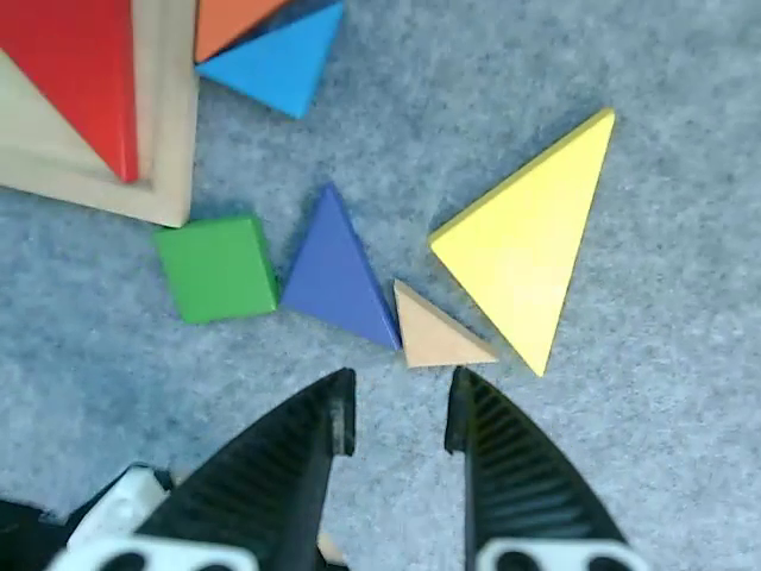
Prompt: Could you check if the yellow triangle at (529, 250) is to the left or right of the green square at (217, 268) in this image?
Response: right

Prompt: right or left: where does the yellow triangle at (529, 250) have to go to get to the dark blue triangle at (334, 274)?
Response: left

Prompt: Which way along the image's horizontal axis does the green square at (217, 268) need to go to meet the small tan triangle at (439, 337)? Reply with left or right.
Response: right

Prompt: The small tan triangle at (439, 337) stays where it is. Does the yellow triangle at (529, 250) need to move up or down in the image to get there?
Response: down

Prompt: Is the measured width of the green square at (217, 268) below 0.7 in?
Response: no

